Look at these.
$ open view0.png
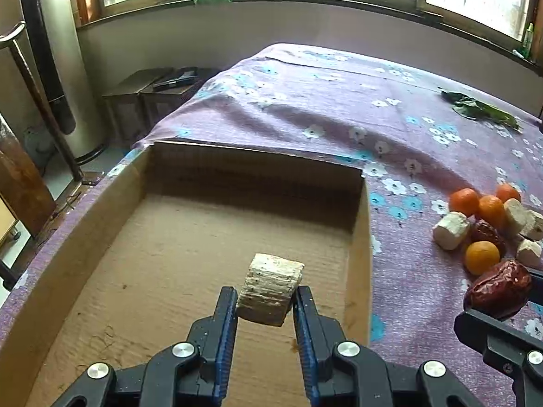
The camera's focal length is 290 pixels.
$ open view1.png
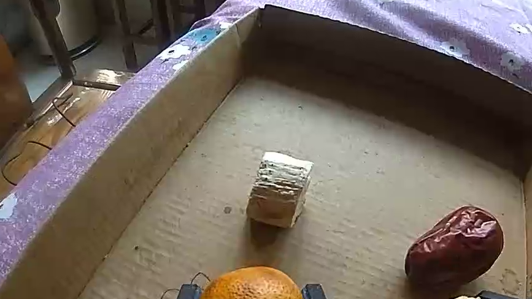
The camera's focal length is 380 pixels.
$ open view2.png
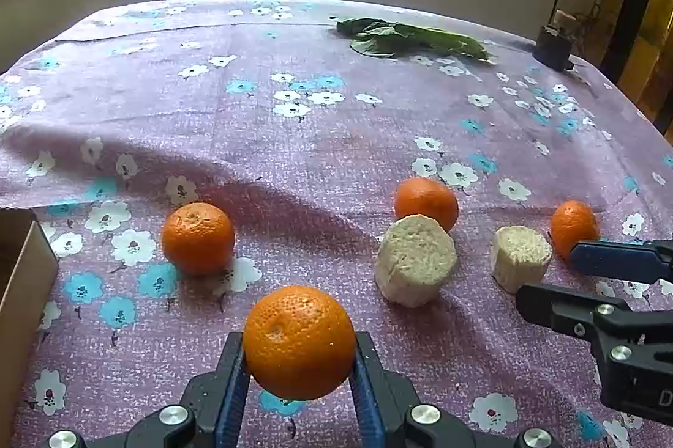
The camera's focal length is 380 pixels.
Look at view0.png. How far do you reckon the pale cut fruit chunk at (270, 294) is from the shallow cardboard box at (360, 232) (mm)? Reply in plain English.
Looks like 126 millimetres.
